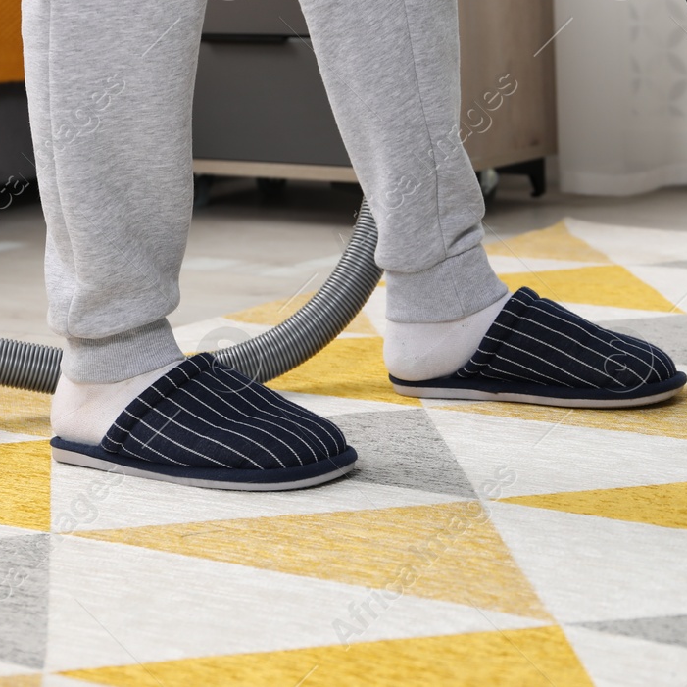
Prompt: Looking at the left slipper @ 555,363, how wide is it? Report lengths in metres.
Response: 0.09 metres

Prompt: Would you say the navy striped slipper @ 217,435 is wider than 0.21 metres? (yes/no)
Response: no

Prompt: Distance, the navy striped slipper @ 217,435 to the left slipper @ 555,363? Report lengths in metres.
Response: 0.34 metres

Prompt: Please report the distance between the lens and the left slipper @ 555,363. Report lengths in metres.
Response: 1.99 metres

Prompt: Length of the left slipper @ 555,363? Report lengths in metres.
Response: 0.26 metres

